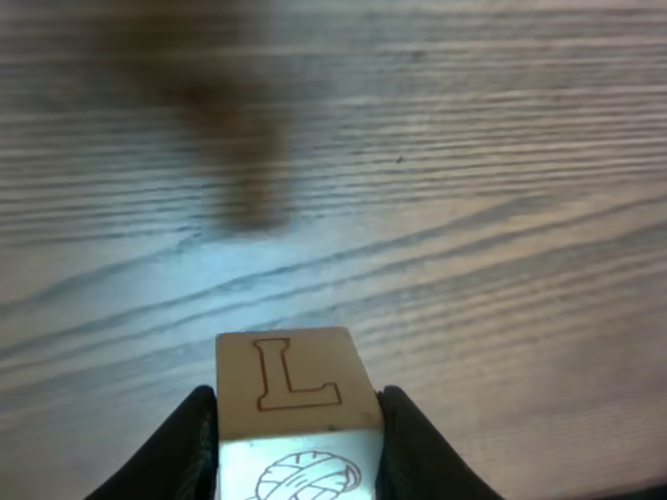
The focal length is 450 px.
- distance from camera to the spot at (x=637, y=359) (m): 0.22
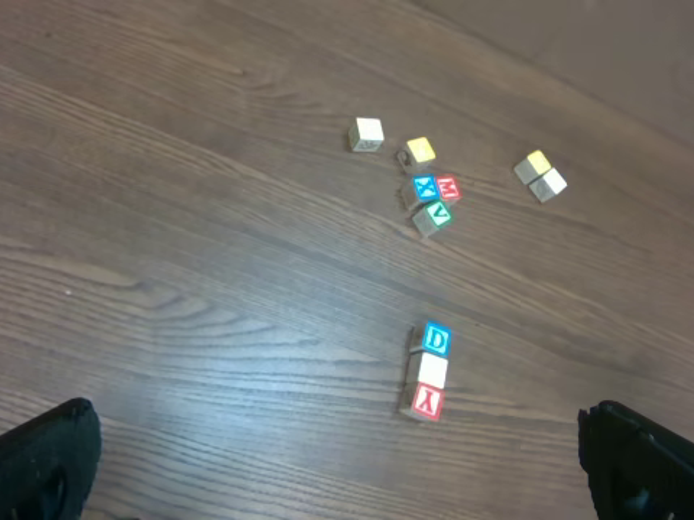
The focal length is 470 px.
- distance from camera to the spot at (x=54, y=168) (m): 0.44
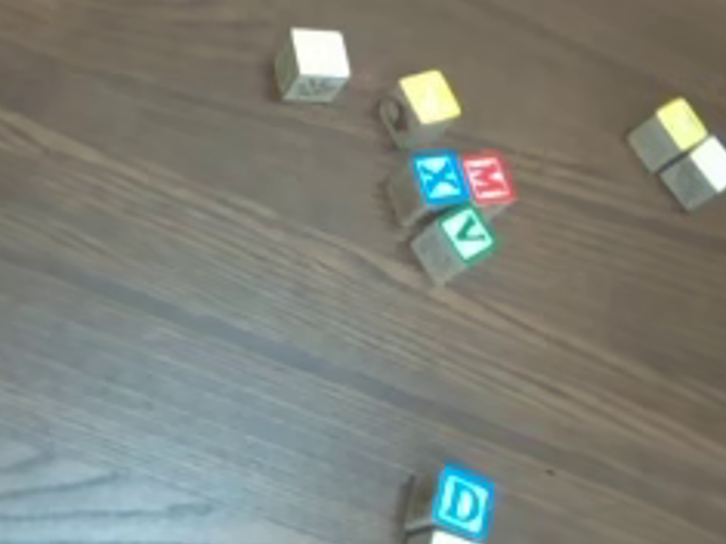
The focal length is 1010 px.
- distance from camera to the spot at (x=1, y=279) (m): 0.46
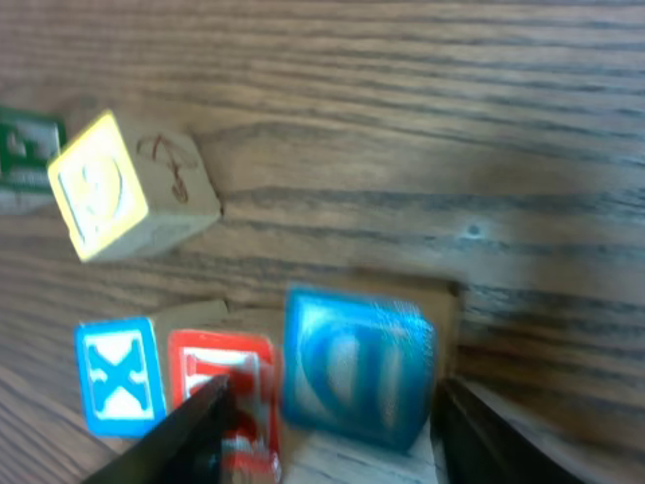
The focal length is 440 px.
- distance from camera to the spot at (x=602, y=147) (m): 0.09
